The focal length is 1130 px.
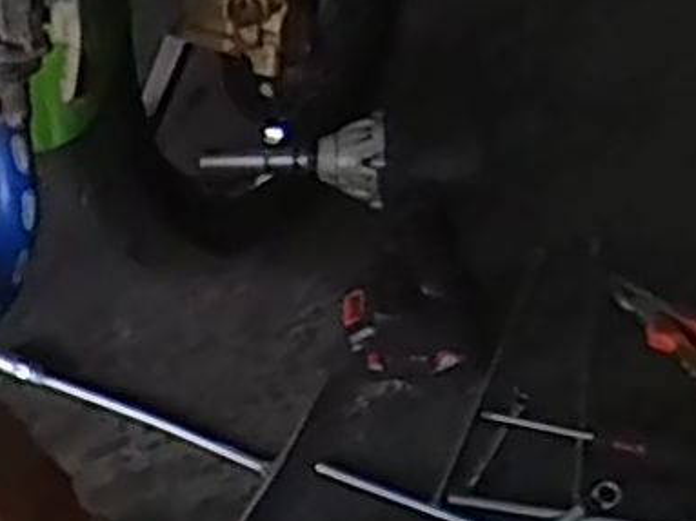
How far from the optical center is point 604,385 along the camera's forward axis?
893mm

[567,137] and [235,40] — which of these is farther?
[567,137]

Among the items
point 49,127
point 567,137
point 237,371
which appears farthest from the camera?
point 567,137

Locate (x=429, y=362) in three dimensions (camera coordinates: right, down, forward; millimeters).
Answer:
(66, 82, 904)

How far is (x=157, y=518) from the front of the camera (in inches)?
33.29

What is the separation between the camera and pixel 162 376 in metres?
0.934

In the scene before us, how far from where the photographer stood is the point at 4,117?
50.4 centimetres

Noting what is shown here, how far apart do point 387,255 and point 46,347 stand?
32.3 cm

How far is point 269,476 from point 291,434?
40 mm

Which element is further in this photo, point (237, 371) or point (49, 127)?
point (237, 371)

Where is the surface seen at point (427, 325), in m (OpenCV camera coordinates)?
(0.064, 0.053, 0.900)

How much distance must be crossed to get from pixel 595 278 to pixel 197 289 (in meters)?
0.347

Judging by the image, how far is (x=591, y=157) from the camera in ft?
3.826

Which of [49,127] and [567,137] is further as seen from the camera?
[567,137]

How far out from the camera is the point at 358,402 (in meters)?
0.914

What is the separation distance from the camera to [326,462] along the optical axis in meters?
0.872

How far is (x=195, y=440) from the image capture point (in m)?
0.888

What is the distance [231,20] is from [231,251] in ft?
0.999

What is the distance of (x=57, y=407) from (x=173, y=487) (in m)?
0.118

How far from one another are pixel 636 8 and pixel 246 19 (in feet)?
2.000

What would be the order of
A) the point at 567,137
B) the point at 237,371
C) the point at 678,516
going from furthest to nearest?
the point at 567,137 > the point at 237,371 > the point at 678,516

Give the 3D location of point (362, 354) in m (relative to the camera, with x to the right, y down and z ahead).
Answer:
(0.012, 0.077, 0.912)

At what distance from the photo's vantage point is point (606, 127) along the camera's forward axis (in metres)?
1.143
